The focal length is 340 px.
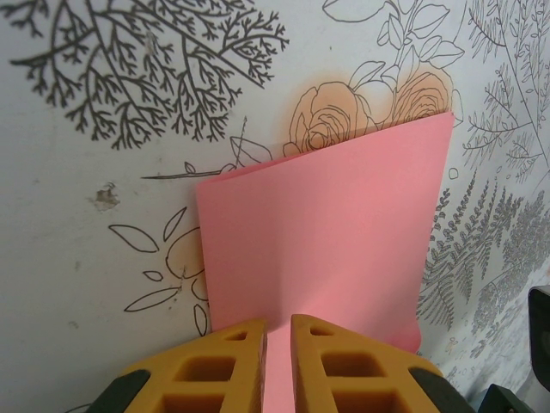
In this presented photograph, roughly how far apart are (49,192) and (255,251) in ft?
0.144

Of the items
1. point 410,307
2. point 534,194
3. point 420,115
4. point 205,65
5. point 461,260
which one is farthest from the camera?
point 534,194

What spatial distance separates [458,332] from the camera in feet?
0.685

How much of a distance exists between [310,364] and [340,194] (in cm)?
4.5

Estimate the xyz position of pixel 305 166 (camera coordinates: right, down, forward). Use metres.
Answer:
(0.008, -0.010, 0.081)

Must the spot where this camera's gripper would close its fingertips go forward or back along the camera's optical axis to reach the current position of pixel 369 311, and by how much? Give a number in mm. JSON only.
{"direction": "forward", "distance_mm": 31}

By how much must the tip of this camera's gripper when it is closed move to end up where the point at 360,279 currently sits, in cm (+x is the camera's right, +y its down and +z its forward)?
(2.8, -1.1, 2.0)

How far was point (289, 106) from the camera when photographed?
0.074 meters

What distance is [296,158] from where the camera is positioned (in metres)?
0.079

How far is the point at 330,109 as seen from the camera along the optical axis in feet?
0.269

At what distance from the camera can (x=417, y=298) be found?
0.491 ft

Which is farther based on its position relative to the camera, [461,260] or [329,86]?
[461,260]

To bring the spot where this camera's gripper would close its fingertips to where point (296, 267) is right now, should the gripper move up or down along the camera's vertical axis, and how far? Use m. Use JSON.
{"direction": "up", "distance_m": 0.019}

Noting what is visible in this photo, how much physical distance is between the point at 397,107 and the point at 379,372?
7.1 cm

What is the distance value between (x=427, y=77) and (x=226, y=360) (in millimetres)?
96

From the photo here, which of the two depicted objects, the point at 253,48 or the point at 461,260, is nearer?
the point at 253,48

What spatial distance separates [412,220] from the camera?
0.402ft

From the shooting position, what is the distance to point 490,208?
17.1 centimetres

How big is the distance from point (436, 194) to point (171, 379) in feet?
0.365

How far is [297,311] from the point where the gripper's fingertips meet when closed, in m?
0.009

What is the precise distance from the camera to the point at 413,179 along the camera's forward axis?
11.4 centimetres

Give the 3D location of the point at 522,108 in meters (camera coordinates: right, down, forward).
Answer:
(0.116, -0.045, 0.154)

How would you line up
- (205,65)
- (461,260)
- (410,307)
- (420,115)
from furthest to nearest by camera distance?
(461,260) → (410,307) → (420,115) → (205,65)

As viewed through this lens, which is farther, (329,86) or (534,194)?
(534,194)

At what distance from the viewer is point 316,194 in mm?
86

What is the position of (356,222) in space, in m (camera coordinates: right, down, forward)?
(0.025, 0.005, 0.101)

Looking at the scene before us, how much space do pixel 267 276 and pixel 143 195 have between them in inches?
1.51
